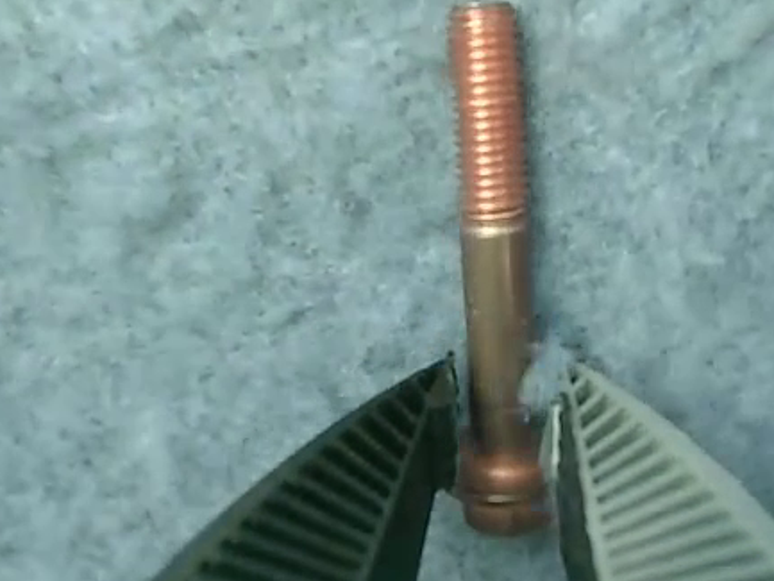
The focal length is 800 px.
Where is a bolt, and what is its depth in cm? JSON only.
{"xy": [490, 236], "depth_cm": 10.7}
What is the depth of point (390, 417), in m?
0.11
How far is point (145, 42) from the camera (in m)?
0.11
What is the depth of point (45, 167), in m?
0.12
